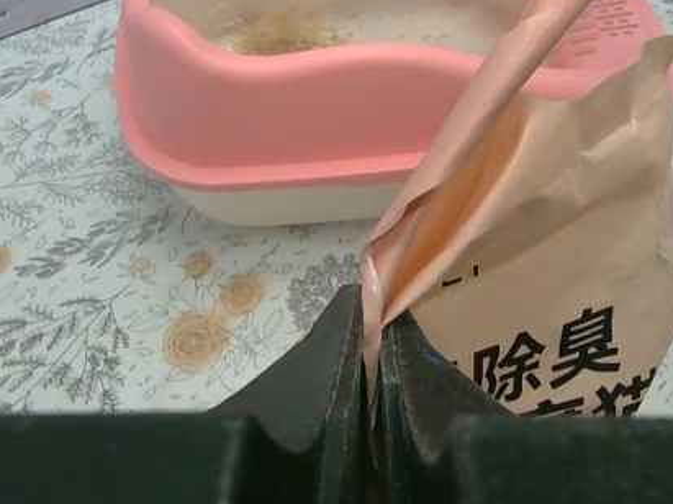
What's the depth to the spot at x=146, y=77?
The depth is 345 mm.
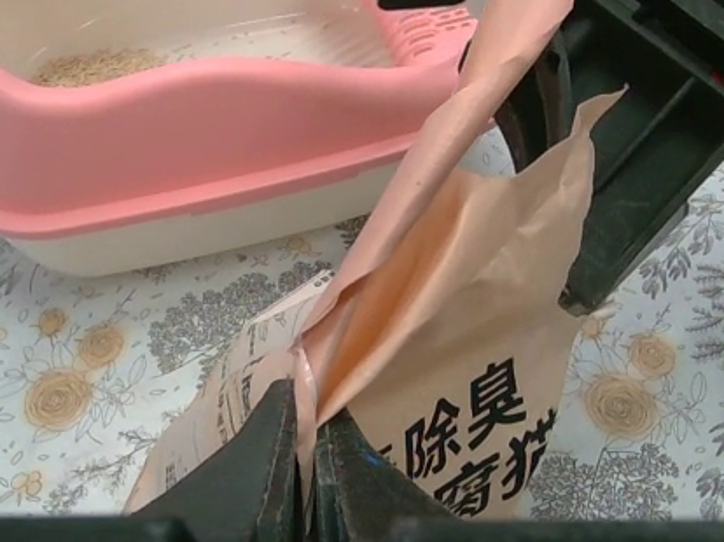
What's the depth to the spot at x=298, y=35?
The depth is 587 mm.
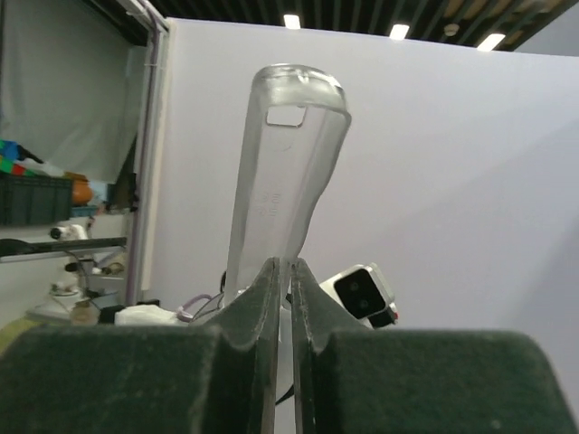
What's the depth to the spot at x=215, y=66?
The depth is 769 mm.
